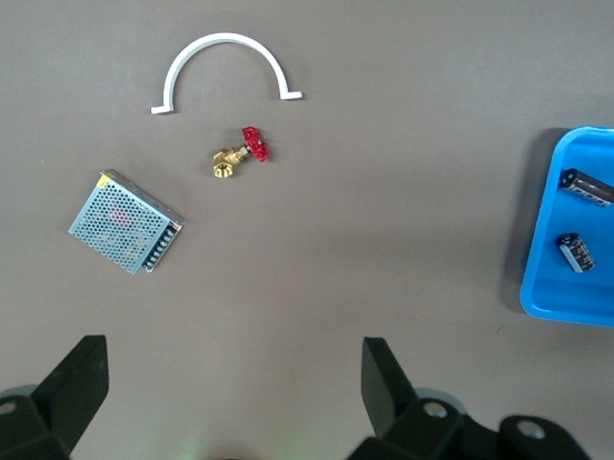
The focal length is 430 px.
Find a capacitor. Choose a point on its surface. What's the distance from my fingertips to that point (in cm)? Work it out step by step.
Where the fingertips would meet: pixel (234, 360), depth ≈ 16.4 cm
Capacitor: pixel (573, 248), depth ≈ 56.6 cm
Ahead = object depth - fingertip depth = 56.6 - 16.4 = 40.2 cm
Right of the fingertips ≈ 42.4 cm
Down from the fingertips ≈ 0.5 cm
Straight-line distance = √(ahead² + right² + down²) = √(40.2² + 42.4² + 0.5²) = 58.4 cm
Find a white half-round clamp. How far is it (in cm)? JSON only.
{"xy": [209, 40], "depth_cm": 55.6}
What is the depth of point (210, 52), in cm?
57.7
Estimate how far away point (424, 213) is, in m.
0.60
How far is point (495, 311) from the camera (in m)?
0.62
